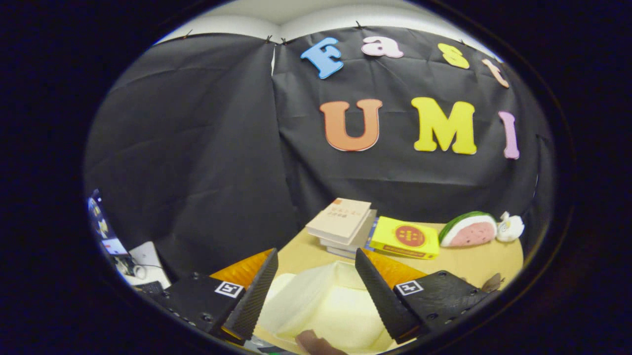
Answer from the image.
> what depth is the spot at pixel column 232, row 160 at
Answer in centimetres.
74.6
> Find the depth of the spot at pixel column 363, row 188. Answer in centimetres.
85.4
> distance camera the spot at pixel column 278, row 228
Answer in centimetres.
97.8
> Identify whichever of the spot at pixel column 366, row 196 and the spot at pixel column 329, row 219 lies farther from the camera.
spot at pixel column 366, row 196
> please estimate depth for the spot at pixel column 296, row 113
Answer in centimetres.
90.2
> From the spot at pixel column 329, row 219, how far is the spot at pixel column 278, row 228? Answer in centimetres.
55.8
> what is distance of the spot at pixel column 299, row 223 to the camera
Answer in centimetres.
110.4
